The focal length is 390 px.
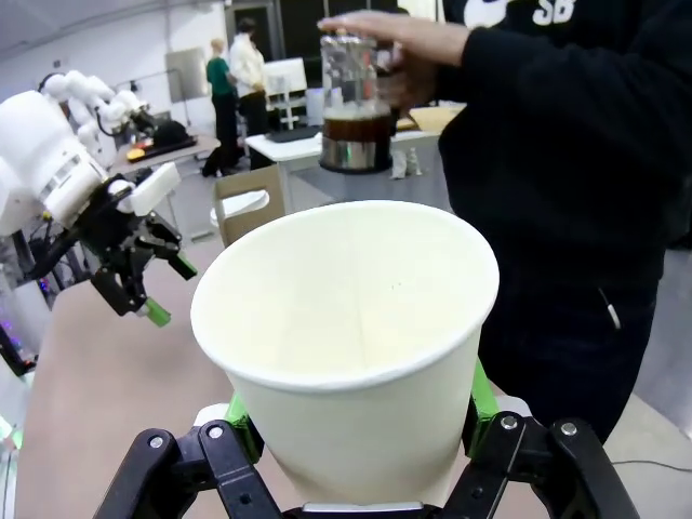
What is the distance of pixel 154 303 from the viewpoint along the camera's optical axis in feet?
1.388

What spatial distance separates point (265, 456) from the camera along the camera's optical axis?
370 millimetres

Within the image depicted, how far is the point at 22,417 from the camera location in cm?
53.6

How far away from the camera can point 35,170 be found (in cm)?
33.0

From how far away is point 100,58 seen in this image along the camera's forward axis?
4.376m

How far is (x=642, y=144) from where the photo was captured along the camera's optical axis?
0.251 metres

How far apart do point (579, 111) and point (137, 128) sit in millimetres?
2154

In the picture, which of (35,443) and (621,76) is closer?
(621,76)

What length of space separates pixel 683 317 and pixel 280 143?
242.2 centimetres

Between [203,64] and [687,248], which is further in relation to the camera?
[203,64]

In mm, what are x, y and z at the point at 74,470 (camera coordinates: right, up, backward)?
(-324, -241, -341)

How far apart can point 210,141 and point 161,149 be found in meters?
0.276

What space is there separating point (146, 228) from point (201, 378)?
8.19 inches

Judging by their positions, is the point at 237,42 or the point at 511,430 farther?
the point at 237,42

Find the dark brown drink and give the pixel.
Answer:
(353, 127)

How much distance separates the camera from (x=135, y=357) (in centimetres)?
52.2

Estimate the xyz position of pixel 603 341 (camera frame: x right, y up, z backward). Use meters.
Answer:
(0.304, -0.087, -0.390)

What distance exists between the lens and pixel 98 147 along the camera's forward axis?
7.625 ft
